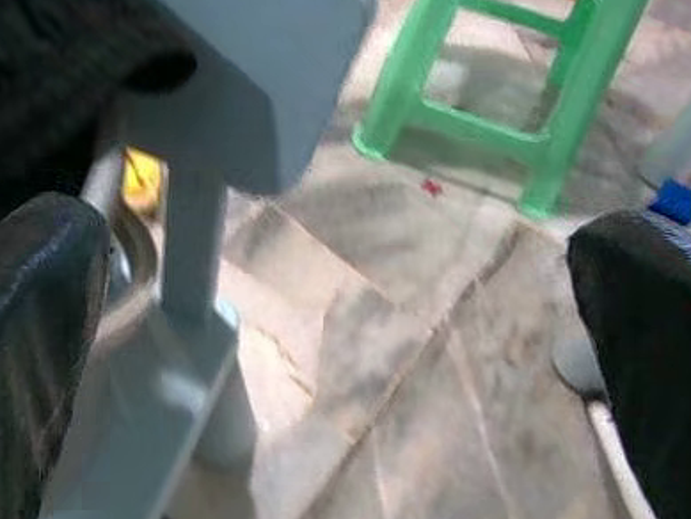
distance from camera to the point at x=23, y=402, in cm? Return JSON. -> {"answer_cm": 7.3}
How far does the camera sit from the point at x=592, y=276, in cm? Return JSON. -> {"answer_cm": 10.1}
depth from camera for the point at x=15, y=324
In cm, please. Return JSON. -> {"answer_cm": 7.0}
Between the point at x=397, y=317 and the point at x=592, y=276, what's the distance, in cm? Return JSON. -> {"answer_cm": 89.0}
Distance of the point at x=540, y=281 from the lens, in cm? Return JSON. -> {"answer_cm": 105.6}
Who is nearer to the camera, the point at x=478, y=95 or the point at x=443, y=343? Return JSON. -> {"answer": "point at x=443, y=343"}
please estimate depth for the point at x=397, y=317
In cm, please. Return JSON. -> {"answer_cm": 98.7}
